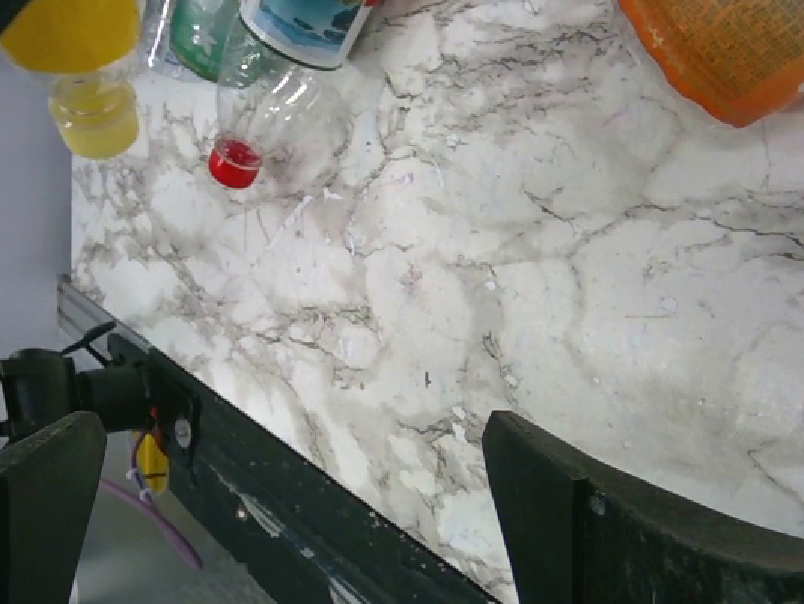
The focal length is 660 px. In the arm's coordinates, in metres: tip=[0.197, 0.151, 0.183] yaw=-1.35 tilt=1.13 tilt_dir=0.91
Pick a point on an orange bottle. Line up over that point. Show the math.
Orange bottle: pixel (747, 35)
Where the gripper would land: (656, 356)
Error right in the picture ~ 0.048 m
Error up in the picture ~ 0.094 m
Picture right, in the arm's axes = (cos(yaw), sin(yaw)) = (cos(-1.35), sin(-1.35)) = (0.219, -0.976)
Picture up, in the arm's axes = (-sin(yaw), cos(yaw)) = (0.976, 0.219)
Move = error right * picture right + error up * picture up = 0.048 * (0.219, -0.976) + 0.094 * (0.976, 0.219) = (0.102, -0.026) m
New position = tip + move = (0.197, 0.151) + (0.102, -0.026) = (0.299, 0.125) m
Distance to move = sqrt(0.102**2 + (-0.026)**2) = 0.105 m
Already lined up (within 0.02 m)? 0.105 >= 0.02, so no
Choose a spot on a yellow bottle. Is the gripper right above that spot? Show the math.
Yellow bottle: pixel (73, 30)
Where the gripper would land: (656, 356)
Error right in the picture ~ -0.095 m
Error up in the picture ~ 0.108 m
Picture right, in the arm's axes = (cos(yaw), sin(yaw)) = (cos(-1.35), sin(-1.35)) = (0.219, -0.976)
Picture up, in the arm's axes = (-sin(yaw), cos(yaw)) = (0.976, 0.219)
Move = error right * picture right + error up * picture up = -0.095 * (0.219, -0.976) + 0.108 * (0.976, 0.219) = (0.085, 0.116) m
New position = tip + move = (0.197, 0.151) + (0.085, 0.116) = (0.282, 0.267) m
Distance to move = sqrt(0.085**2 + 0.116**2) = 0.144 m
Lined up (within 0.02 m)? 0.144 >= 0.02, so no
